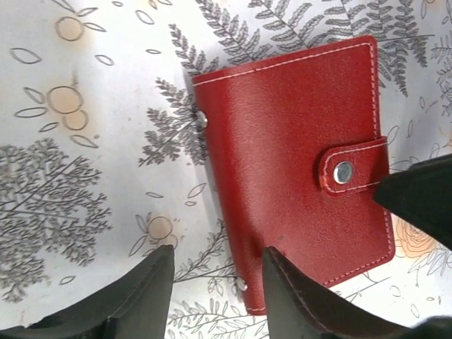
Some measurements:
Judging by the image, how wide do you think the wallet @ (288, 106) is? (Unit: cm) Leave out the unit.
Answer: 7.7
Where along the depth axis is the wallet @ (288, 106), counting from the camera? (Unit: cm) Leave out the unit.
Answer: 14.0
